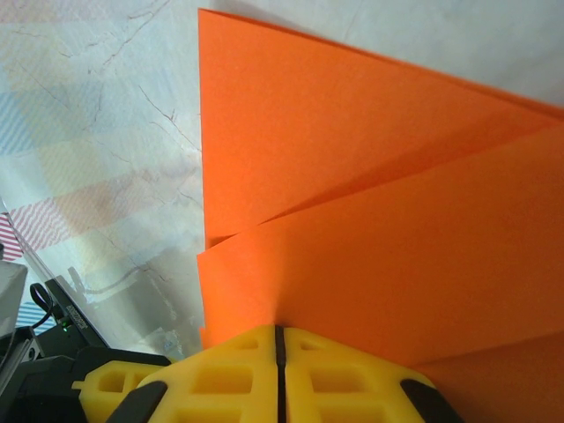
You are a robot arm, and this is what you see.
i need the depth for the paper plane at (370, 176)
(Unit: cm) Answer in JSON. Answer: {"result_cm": 5.5}
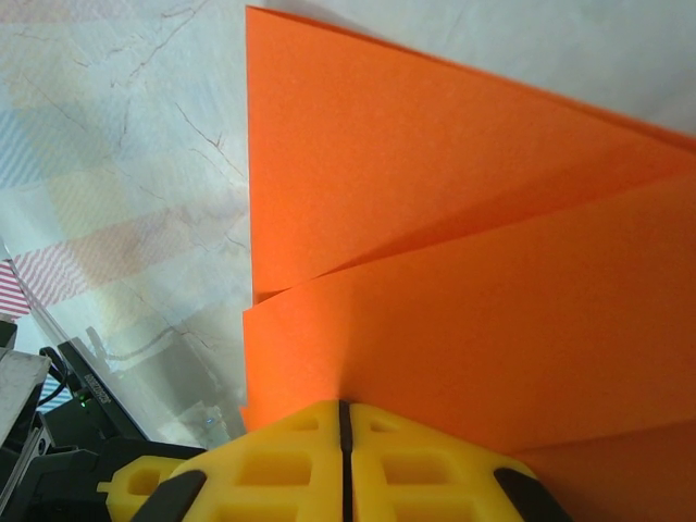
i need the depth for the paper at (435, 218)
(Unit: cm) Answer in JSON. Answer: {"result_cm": 5.7}
